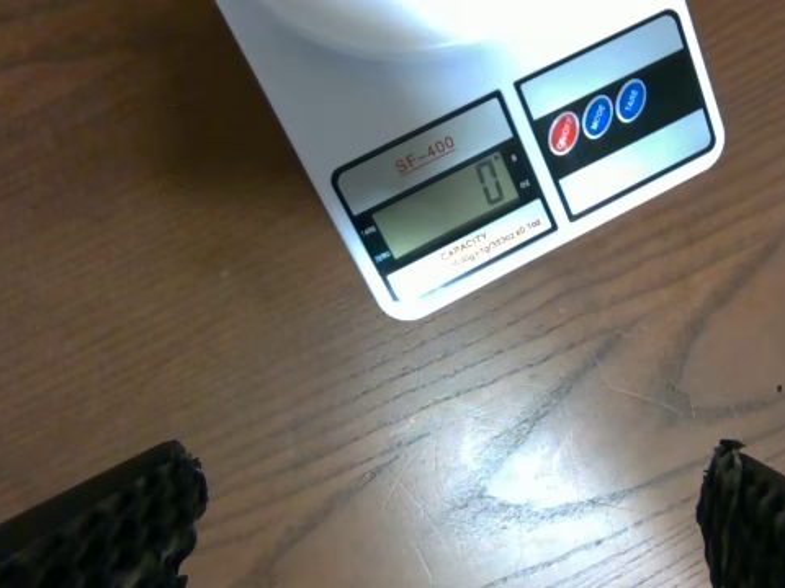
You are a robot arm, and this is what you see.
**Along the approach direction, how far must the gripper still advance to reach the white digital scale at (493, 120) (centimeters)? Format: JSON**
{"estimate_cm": 12.7}

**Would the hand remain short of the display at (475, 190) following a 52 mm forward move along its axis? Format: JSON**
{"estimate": true}

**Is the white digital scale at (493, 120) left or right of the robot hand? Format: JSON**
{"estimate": "right"}

